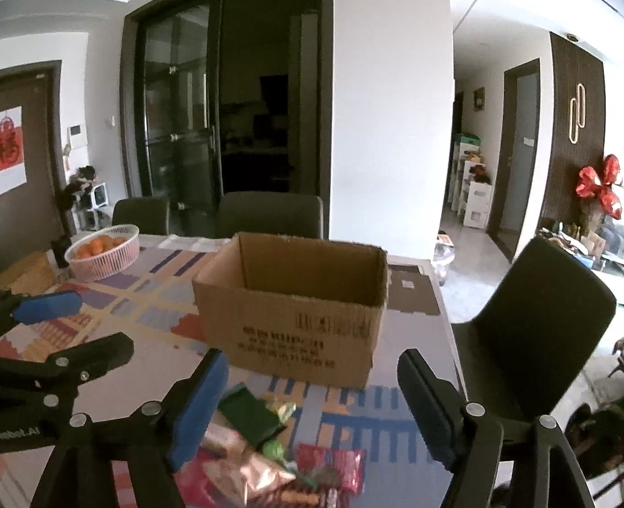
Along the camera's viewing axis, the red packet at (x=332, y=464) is 235 millimetres out.
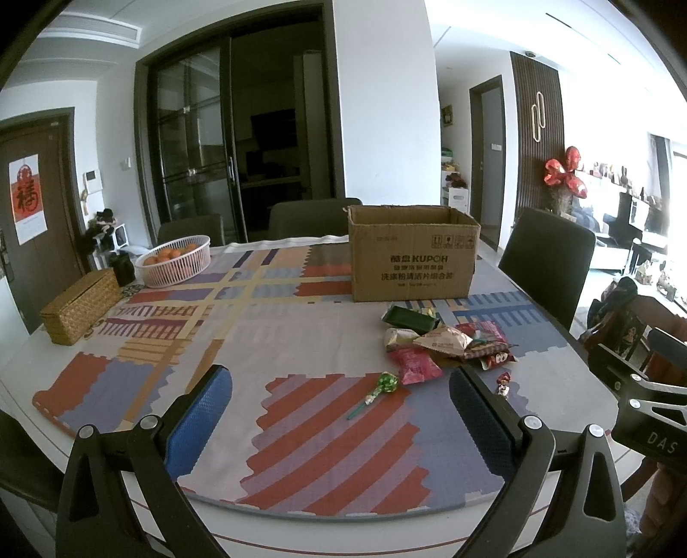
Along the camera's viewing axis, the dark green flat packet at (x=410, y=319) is 407 millimetres out.
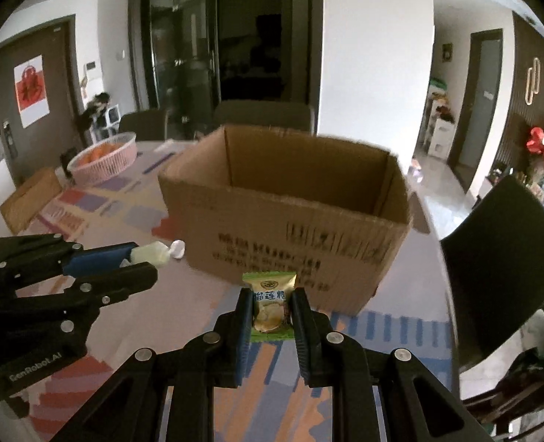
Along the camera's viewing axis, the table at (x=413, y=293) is 261 millimetres out.
